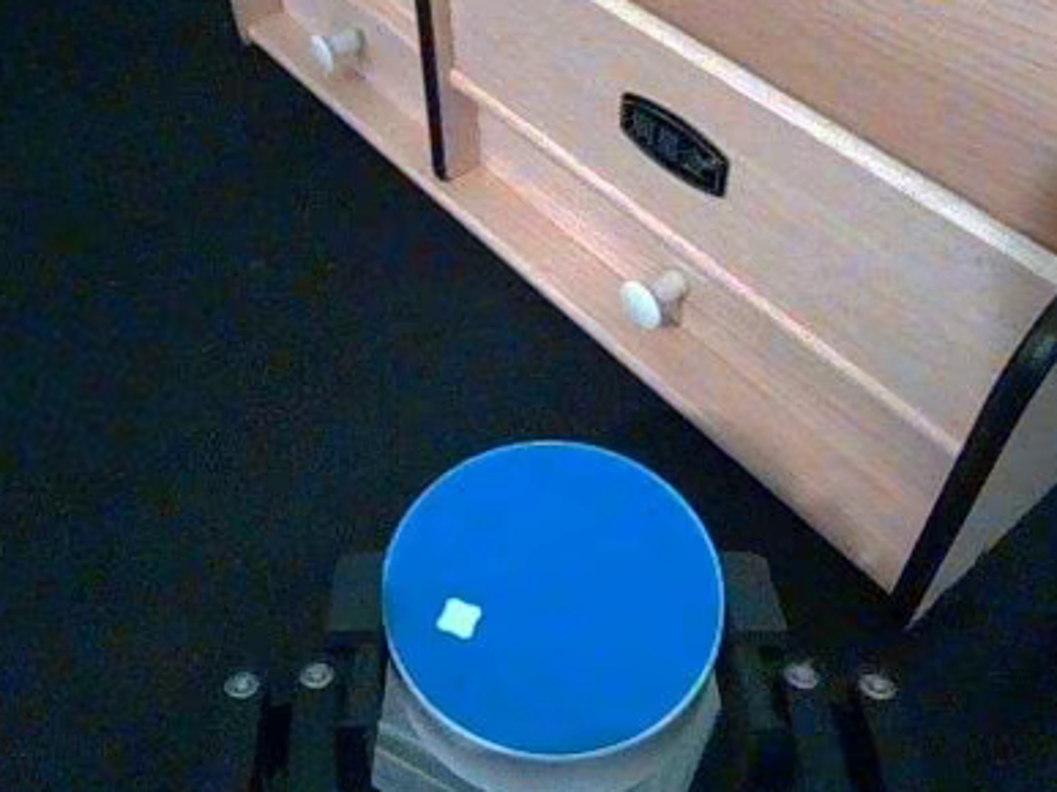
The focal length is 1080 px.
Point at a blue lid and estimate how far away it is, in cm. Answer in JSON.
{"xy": [553, 607], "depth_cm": 14.4}
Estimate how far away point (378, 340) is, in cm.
27.8
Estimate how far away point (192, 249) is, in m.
0.303
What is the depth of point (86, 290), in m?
0.293
